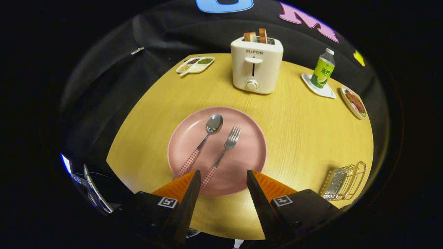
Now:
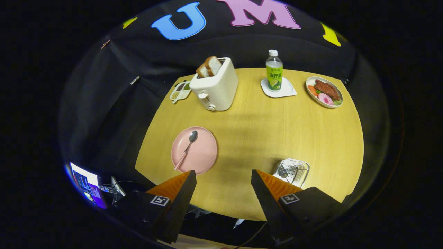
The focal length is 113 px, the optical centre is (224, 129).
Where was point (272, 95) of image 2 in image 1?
[316, 92]
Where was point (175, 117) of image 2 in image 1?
[181, 93]
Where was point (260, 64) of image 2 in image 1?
[295, 60]
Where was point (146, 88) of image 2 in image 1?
[147, 61]
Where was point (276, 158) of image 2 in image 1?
[329, 164]
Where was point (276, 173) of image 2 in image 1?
[330, 184]
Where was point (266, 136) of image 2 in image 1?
[320, 137]
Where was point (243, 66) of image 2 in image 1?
hidden
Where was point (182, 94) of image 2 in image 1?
[196, 68]
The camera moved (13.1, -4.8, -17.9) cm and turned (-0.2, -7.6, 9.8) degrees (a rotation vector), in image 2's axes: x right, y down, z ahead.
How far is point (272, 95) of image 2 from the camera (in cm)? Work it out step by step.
Match in image 1: (316, 92)
Lens distortion: too large to triangulate
Estimated depth: about 41.2 cm
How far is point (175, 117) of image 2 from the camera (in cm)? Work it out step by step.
Match in image 1: (181, 93)
Lens distortion: too large to triangulate
Estimated depth: about 54.4 cm
